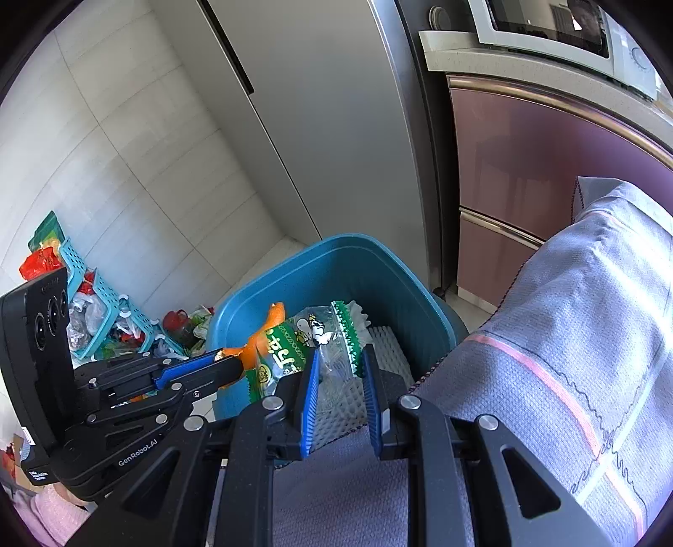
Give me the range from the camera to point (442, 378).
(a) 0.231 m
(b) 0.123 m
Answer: (b) 0.123 m
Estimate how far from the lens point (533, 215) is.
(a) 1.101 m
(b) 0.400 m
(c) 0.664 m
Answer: (b) 0.400 m
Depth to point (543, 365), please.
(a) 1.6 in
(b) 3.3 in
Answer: (b) 3.3 in
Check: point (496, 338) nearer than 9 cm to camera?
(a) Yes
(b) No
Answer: (b) No
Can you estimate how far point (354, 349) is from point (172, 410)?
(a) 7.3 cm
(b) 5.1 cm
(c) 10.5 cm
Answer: (c) 10.5 cm
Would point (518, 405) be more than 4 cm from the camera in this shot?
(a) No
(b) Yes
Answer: (b) Yes
